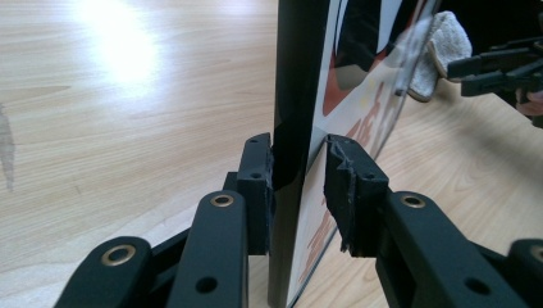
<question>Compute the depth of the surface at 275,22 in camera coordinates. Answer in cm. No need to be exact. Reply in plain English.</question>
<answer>In this image, the depth of the surface at 275,22 is roughly 46 cm.</answer>
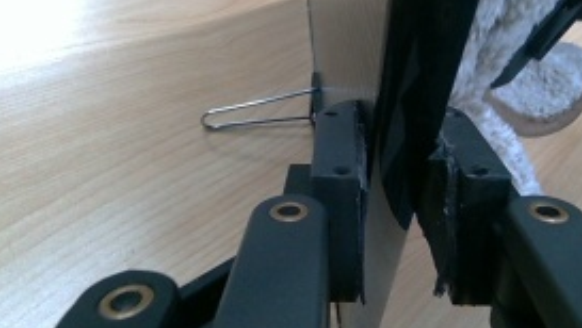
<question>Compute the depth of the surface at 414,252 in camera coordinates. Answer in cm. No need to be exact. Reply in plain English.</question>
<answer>In this image, the depth of the surface at 414,252 is roughly 27 cm.</answer>
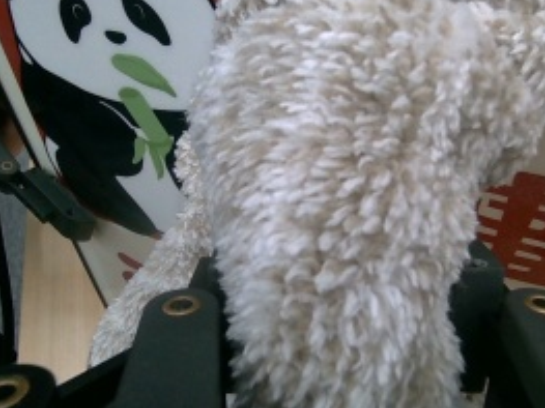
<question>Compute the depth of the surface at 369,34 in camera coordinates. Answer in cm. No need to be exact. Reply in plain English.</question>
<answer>In this image, the depth of the surface at 369,34 is roughly 7 cm.</answer>
